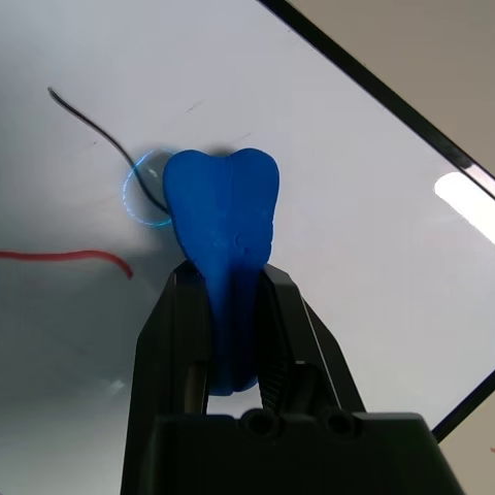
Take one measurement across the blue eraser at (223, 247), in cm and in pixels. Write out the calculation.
Real span ≈ 6.6 cm
Edges: (220, 157), (228, 394)
Span in the image = √((228 − 220)² + (394 − 157)²) = 237 px
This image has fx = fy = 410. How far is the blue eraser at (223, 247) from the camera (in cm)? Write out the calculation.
Depth = focal length × real span / span in the image = 410 × 6.6 / 237 = 11.4 cm
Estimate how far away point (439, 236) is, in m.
0.153
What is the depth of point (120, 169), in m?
0.146
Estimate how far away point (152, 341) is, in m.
0.087
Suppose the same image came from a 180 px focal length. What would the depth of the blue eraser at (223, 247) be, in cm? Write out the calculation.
Depth = focal length × real span / span in the image = 180 × 6.6 / 237 = 5.0 cm
